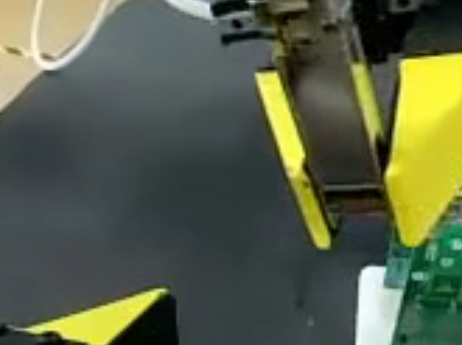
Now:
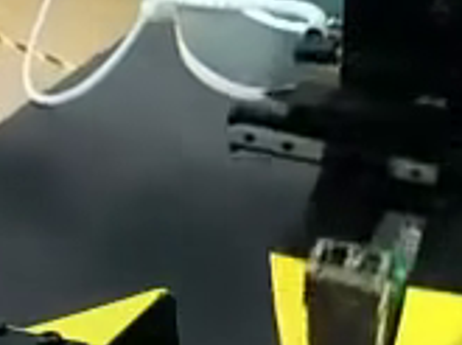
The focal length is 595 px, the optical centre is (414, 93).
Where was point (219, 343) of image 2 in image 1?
[266, 265]
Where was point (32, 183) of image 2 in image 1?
[53, 148]
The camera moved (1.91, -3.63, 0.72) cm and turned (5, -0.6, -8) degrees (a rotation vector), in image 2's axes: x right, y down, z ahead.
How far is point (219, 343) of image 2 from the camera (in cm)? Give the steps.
Same point in image 1: (266, 265)
Lens distortion: too large to triangulate
Estimated depth ≈ 36.7 cm
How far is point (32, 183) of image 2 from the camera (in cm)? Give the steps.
Same point in image 1: (53, 148)
Lens distortion: too large to triangulate
Estimated depth ≈ 44.1 cm
